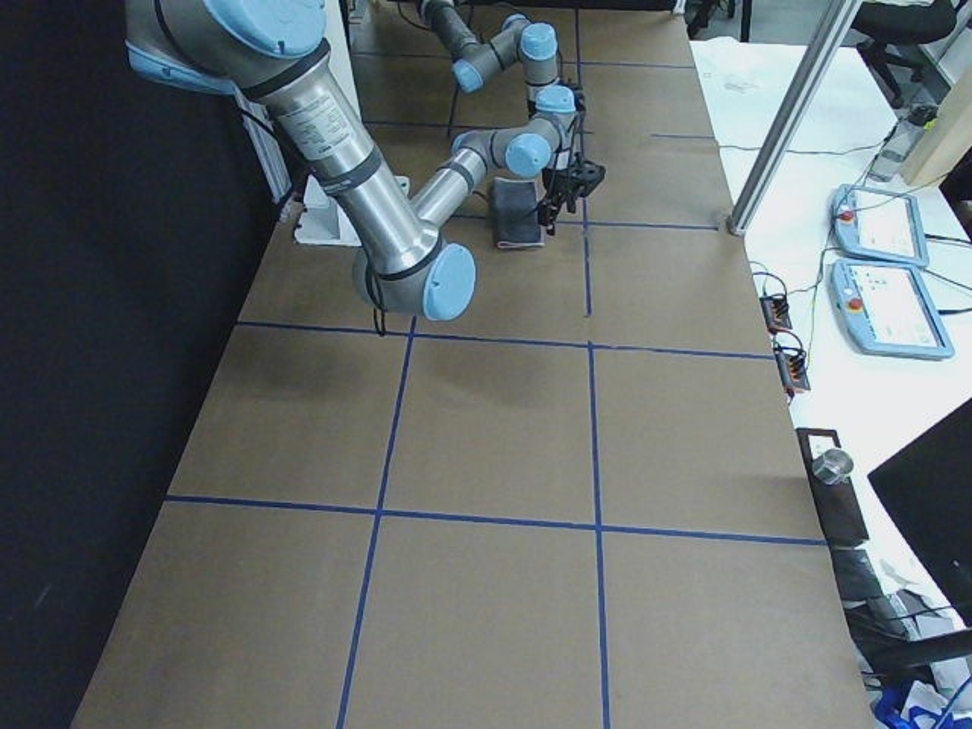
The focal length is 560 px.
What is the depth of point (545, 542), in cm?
98.9
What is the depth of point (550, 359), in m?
1.214
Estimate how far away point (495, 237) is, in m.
1.414
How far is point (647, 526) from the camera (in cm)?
100.6
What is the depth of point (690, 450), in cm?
109.3
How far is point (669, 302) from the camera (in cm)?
130.6
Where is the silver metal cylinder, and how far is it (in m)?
(833, 465), 1.085 m
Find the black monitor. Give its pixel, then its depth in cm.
(927, 486), 88.1 cm
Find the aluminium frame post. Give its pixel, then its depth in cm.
(833, 25), 102.0 cm
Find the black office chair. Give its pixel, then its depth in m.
(904, 25), 2.970 m
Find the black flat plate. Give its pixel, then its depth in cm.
(839, 508), 106.4 cm
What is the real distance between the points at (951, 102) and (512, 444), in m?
1.592
